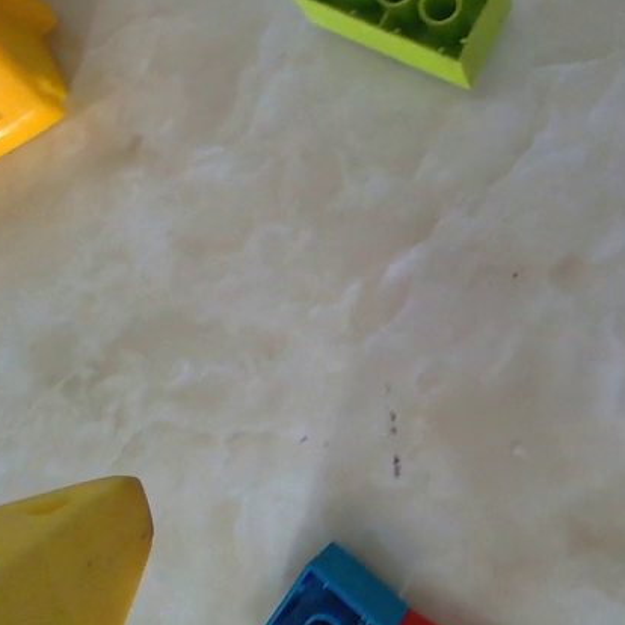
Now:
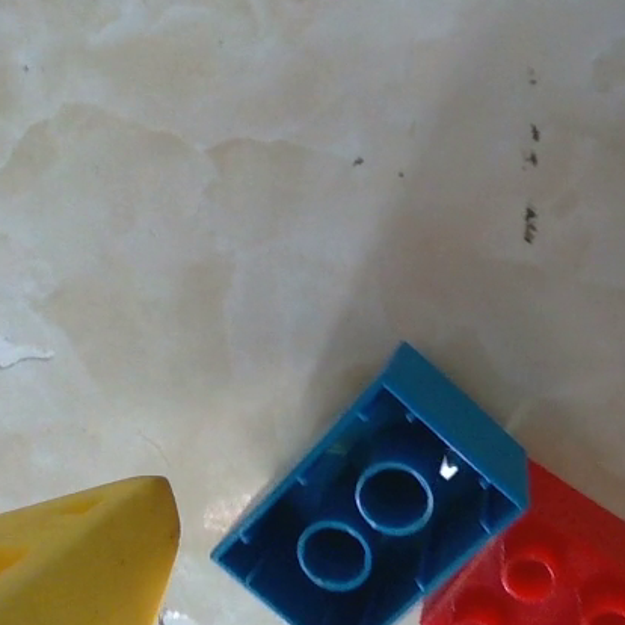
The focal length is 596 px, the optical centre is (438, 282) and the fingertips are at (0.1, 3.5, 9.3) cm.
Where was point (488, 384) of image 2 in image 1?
[386, 565]
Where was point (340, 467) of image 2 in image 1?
[294, 624]
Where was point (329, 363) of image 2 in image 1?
[293, 560]
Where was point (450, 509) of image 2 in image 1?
out of view
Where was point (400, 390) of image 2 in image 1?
[324, 570]
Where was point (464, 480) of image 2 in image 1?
out of view
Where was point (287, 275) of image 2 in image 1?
[269, 507]
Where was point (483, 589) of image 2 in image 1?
out of view
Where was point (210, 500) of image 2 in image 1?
out of view
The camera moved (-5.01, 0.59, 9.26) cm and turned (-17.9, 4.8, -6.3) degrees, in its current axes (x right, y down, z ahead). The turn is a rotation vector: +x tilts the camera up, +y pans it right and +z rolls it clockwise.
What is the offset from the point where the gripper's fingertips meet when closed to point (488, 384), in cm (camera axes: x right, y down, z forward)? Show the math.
In image 1: (386, 565)
Lens distortion: small
Corrected for the turn = (386, 565) rotated by (17.9, -4.8, 6.3) degrees = (323, 353)
Disparity in x = 323 - 488 = -165 px
Pixels from centre = 323 - 438 = -115 px
Depth = (focal length × move right - pixels from centre × move ahead) / disparity = (596 × (-5.01) - (-115) × 9.26) / (-165) = (-2985.96 - (-1064.9)) / (-165) = -1921.06 / (-165) = 11.6 cm
Right of the camera = (x - centre x) × depth / focal length = (488 - 438) × 11.6 / 596 = 1.0 cm
Down from the camera = (y - centre y) × depth / focal length = (384 - 282) × 11.6 / 596 = 2.0 cm
From the fingertips = (right, down, depth) - fingertips = (1.0, 2.0, 11.6) - (0.1, 3.5, 9.3) = (0.9, -1.5, 2.3) cm
Between the fingers? no
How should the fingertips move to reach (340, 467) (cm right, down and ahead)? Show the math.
In image 1: (294, 624)
Lens distortion: small
Corrected for the turn = (294, 624) rotated by (17.9, -4.8, 6.3) degrees = (235, 395)
Disparity in x = 235 - 340 = -105 px
Pixels from centre = 235 - 438 = -203 px
Depth = (focal length × move right - pixels from centre × move ahead) / disparity = (596 × (-5.01) - (-203) × 9.26) / (-105) = (-2985.96 - (-1879.78)) / (-105) = -1106.18 / (-105) = 10.5 cm
Right of the camera = (x - centre x) × depth / focal length = (340 - 438) × 10.5 / 596 = -1.7 cm
Down from the camera = (y - centre y) × depth / focal length = (467 - 282) × 10.5 / 596 = 3.3 cm
From the fingertips = (right, down, depth) - fingertips = (-1.7, 3.3, 10.5) - (0.1, 3.5, 9.3) = (-1.8, -0.2, 1.2) cm
Between the fingers? maybe
